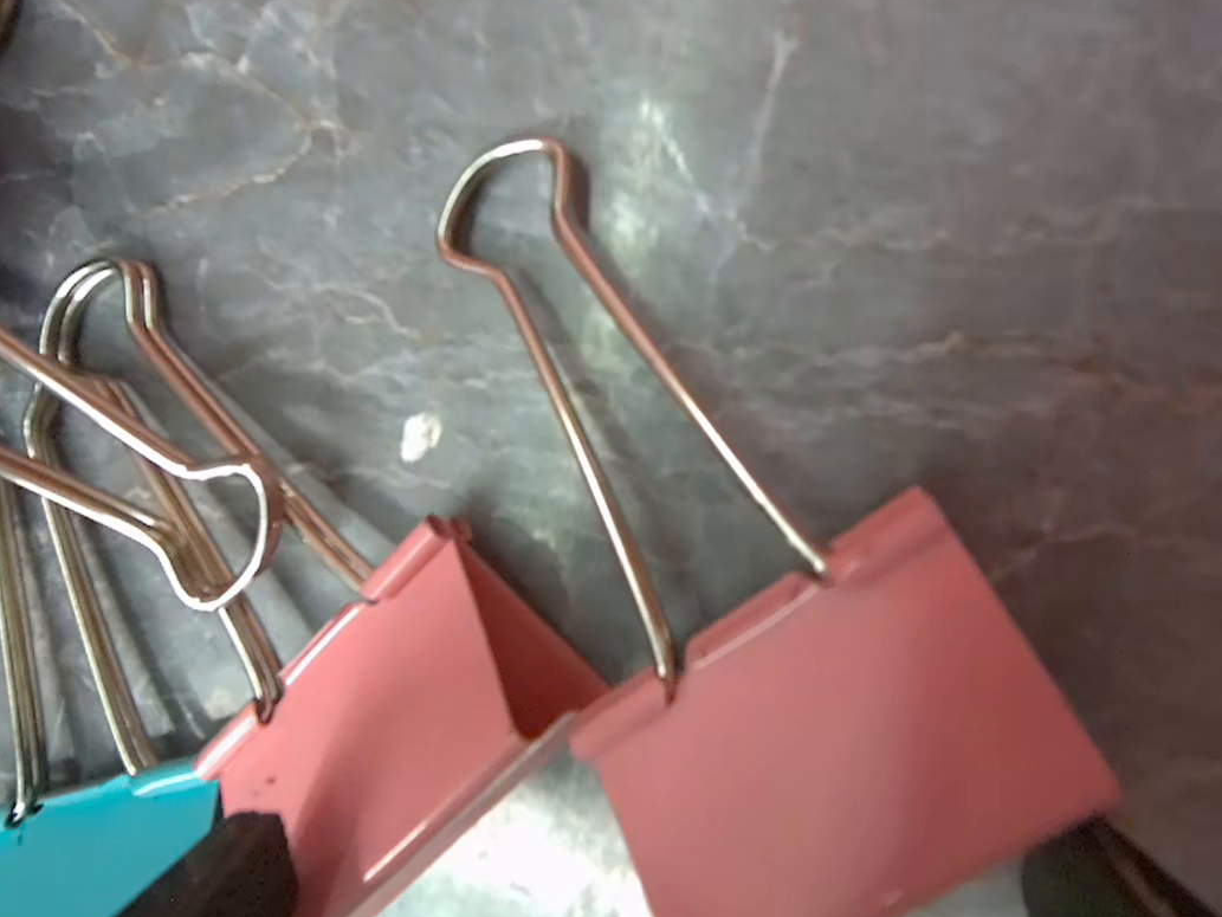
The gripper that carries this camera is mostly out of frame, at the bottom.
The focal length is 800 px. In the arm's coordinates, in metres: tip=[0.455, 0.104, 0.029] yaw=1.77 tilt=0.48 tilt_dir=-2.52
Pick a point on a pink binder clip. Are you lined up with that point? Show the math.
Pink binder clip: pixel (854, 748)
Going straight down, the gripper lands at: (651, 865)
Error right in the image ≈ 0.024 m
Error up in the image ≈ 0.016 m
Image right, in the arm's axes = (cos(yaw), sin(yaw)) = (cos(1.77), sin(1.77)) = (-0.198, 0.980)
Image up, in the arm's axes = (-sin(yaw), cos(yaw)) = (-0.980, -0.198)
Move = error right * image right + error up * image up = 0.024 * (-0.198, 0.980) + 0.016 * (-0.980, -0.198) = (-0.020, 0.020) m
New position = tip + move = (0.455, 0.104) + (-0.020, 0.020) = (0.435, 0.124) m
Length of the move = sqrt((-0.020)^2 + 0.020^2) = 0.028 m
Lined up (within 0.02 m)? 0.028 >= 0.02, so no
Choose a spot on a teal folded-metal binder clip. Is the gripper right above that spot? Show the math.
Teal folded-metal binder clip: pixel (58, 856)
Going straight down, the gripper lands at: (651, 865)
Error right in the image ≈ -0.093 m
Error up in the image ≈ -0.014 m
Image right, in the arm's axes = (cos(yaw), sin(yaw)) = (cos(1.77), sin(1.77)) = (-0.198, 0.980)
Image up, in the arm's axes = (-sin(yaw), cos(yaw)) = (-0.980, -0.198)
Move = error right * image right + error up * image up = -0.093 * (-0.198, 0.980) + (-0.014) * (-0.980, -0.198) = (0.032, -0.088) m
New position = tip + move = (0.455, 0.104) + (0.032, -0.088) = (0.487, 0.016) m
Length of the move = sqrt(0.032^2 + (-0.088)^2) = 0.094 m
Lined up (within 0.02 m)? 0.094 >= 0.02, so no
